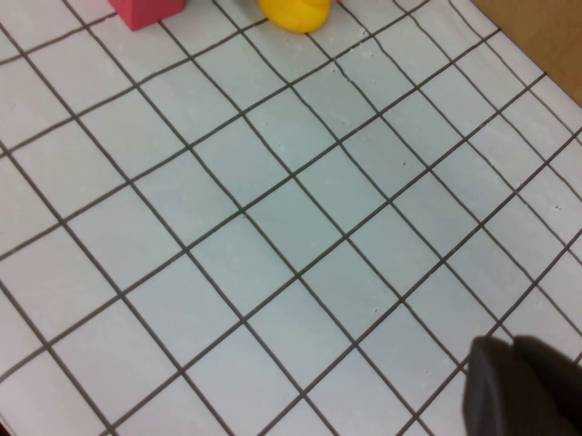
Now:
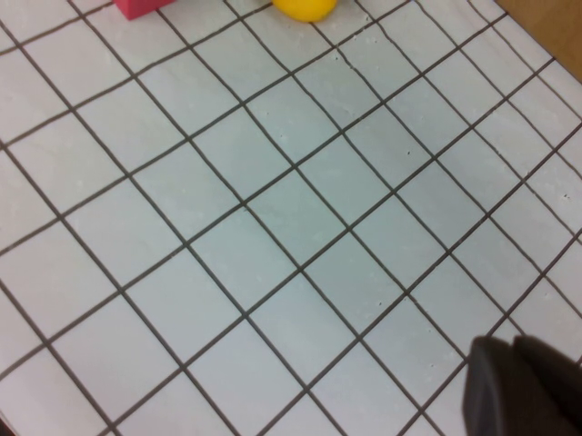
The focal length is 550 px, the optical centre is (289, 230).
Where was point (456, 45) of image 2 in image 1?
[450, 60]
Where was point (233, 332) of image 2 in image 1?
[231, 337]
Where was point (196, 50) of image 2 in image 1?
[197, 61]
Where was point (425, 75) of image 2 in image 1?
[420, 89]
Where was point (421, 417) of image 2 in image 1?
[415, 422]
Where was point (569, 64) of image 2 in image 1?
[560, 80]
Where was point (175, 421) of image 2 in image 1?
[173, 424]
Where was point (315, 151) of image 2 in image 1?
[312, 160]
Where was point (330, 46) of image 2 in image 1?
[328, 59]
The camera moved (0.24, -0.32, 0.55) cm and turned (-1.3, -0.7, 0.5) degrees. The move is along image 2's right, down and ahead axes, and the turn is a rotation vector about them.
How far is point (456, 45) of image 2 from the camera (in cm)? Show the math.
Match in image 1: (450, 60)
Lens distortion: small
Without the rotation = (450, 60) rotated by (1.3, 0.7, -0.5) degrees = (457, 44)
Parallax in x = 457 − 456 = 1 px, too small to triangulate
Estimated depth ≈ 38.7 cm
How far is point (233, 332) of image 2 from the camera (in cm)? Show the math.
Match in image 1: (231, 337)
Lens distortion: small
Without the rotation = (231, 337) rotated by (1.3, 0.7, -0.5) degrees = (239, 324)
Parallax in y = 324 − 332 = -8 px, too small to triangulate
Estimated depth ≈ 27.9 cm
